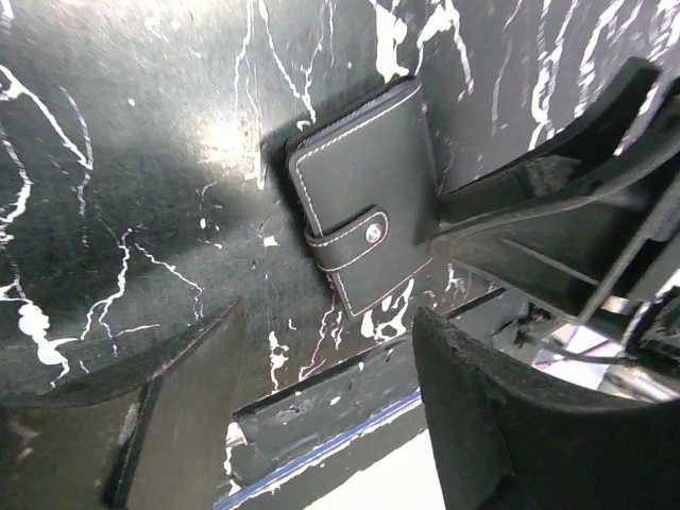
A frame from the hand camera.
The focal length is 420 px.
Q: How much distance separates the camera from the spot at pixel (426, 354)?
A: 12.0 cm
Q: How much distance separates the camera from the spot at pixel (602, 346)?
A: 54.4 cm
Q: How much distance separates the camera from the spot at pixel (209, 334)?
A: 10.7 cm
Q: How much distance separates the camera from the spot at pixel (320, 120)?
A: 18.4 cm
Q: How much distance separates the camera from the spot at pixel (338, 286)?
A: 21.6 cm
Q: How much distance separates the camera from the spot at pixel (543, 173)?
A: 21.6 cm
